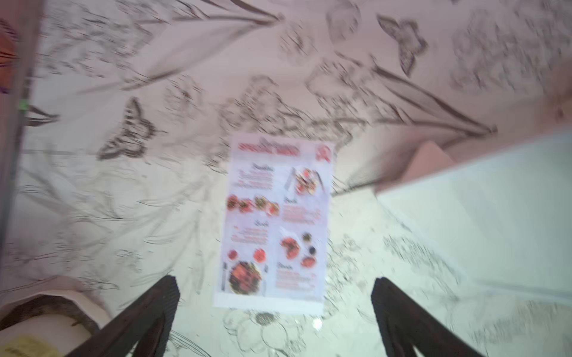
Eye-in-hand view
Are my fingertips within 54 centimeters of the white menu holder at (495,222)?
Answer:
Yep
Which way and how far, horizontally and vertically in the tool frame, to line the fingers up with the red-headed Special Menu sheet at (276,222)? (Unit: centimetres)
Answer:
You'd move 0.2 centimeters to the left and 8.1 centimeters down.
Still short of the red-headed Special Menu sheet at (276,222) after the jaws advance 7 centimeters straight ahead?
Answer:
Yep
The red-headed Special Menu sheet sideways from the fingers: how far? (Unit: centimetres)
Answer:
Probably 0.2 centimeters to the left.
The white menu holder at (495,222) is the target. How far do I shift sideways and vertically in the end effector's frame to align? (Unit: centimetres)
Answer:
The alignment correction needed for the white menu holder at (495,222) in the tool frame is 19.9 centimeters to the right and 3.1 centimeters down.
